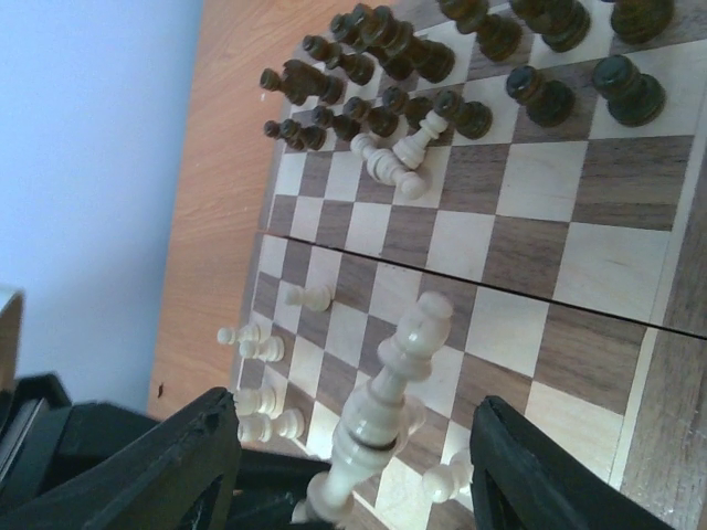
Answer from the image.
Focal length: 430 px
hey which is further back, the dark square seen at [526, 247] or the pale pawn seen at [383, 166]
the pale pawn
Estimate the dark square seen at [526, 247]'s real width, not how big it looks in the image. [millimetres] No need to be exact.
28 mm
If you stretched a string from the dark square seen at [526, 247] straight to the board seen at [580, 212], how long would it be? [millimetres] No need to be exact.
23 mm
